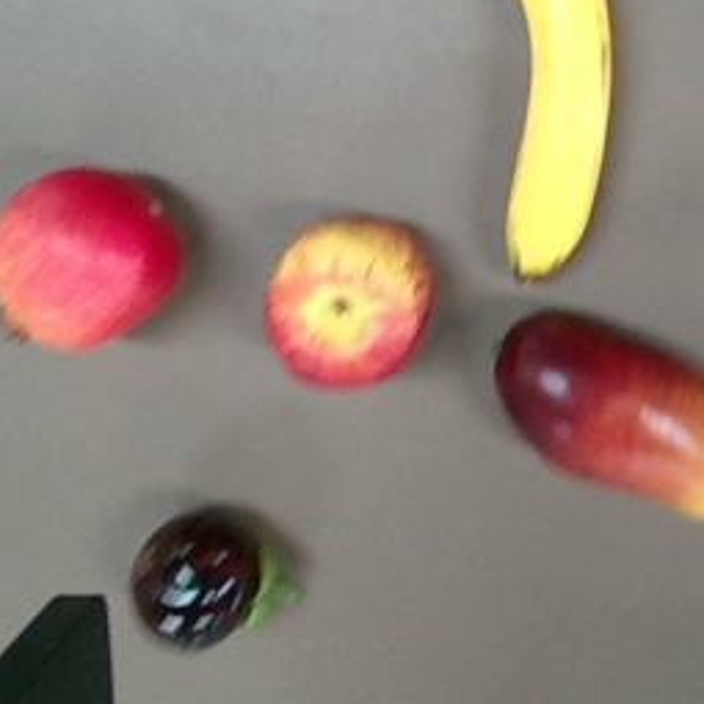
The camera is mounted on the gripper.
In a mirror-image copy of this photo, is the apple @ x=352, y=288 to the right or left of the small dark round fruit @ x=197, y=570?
Left.
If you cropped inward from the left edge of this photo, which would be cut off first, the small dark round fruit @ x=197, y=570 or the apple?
The small dark round fruit.
